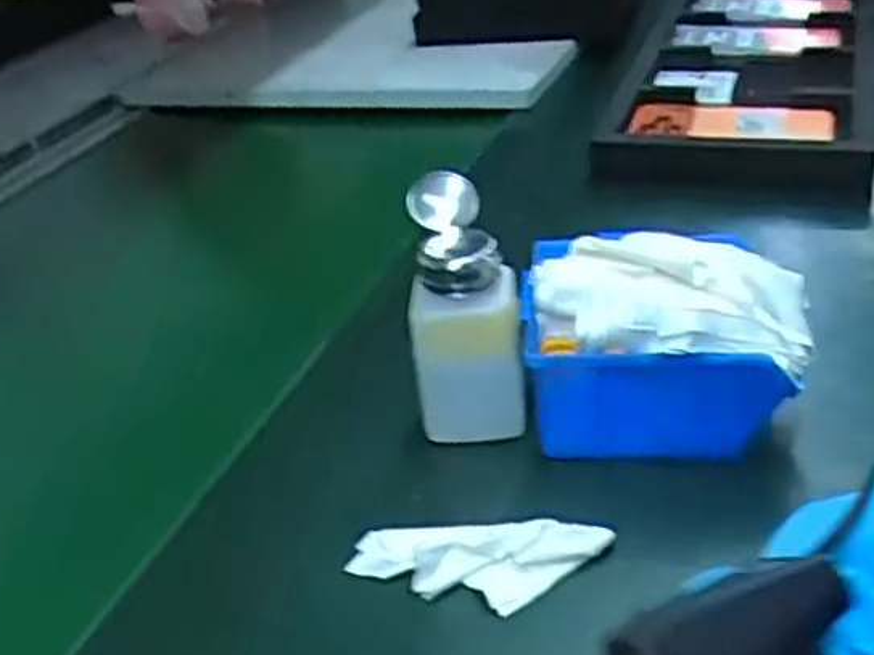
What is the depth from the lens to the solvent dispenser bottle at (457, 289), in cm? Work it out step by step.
Opposite edges: (452, 169), (469, 443)
Real span across the line of sight ≈ 13.8 cm
Apparent span = √((469 - 452)² + (443 - 169)²) = 275 px
Focal length ≈ 1020 px
Distance = focal length × real span / apparent span = 1020 × 13.8 / 275 = 51.2 cm
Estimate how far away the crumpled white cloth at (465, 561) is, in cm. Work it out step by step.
Opposite edges: (344, 566), (607, 551)
Real span across the line of sight ≈ 11.7 cm
Apparent span = √((607 - 344)² + (566 - 551)²) = 263 px
Distance = focal length × real span / apparent span = 1020 × 11.7 / 263 = 45.4 cm
